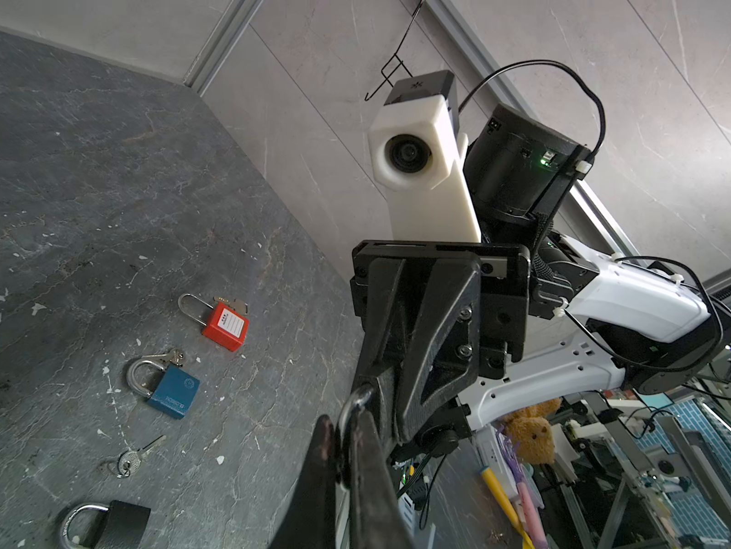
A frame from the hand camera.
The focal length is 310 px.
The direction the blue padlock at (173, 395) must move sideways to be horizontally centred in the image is right.
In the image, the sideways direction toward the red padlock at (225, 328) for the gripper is left.
